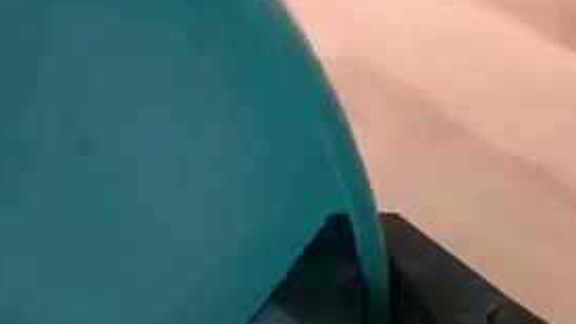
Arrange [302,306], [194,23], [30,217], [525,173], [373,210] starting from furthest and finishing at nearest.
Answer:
[525,173]
[30,217]
[194,23]
[373,210]
[302,306]

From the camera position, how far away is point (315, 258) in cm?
8.8

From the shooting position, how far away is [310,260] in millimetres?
87

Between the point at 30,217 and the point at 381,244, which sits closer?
the point at 381,244

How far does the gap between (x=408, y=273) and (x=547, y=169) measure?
0.578 feet

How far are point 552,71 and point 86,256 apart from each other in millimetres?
186

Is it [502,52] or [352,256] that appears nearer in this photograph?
[352,256]

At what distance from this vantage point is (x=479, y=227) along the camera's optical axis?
0.25m

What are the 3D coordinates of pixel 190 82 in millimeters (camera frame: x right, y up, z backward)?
(-18, 15, -123)

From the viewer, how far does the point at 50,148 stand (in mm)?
136

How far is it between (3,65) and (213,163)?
45mm

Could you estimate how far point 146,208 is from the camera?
135mm

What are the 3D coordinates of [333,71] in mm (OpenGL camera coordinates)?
(21, 41, -304)

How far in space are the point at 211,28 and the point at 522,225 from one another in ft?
0.54

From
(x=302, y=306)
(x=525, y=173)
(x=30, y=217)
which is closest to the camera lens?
(x=302, y=306)

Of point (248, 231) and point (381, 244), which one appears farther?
point (248, 231)

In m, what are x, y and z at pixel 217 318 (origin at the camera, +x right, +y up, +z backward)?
(-0.014, -0.031, -0.135)

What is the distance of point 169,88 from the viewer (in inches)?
4.91

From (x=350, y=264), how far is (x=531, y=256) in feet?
0.55

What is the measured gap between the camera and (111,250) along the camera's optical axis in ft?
0.46

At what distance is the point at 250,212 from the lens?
0.13m

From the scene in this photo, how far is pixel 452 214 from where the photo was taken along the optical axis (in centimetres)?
25.5

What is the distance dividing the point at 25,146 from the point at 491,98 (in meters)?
0.18
